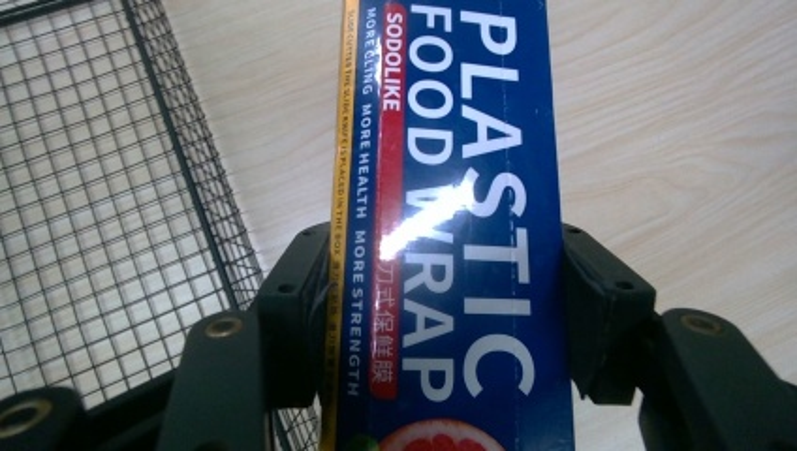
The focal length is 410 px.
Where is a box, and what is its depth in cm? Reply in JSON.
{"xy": [446, 380], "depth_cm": 7.8}
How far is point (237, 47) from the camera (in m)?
0.259
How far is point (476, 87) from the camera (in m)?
0.095
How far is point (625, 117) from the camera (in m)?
0.273
